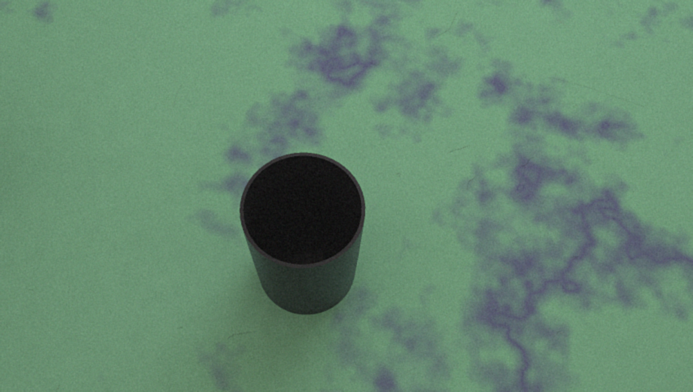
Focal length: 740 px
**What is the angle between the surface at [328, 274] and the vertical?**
1°.

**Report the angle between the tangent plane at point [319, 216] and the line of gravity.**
1°.

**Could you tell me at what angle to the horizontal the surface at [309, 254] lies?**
0°.

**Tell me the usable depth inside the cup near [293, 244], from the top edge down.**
7 centimeters.

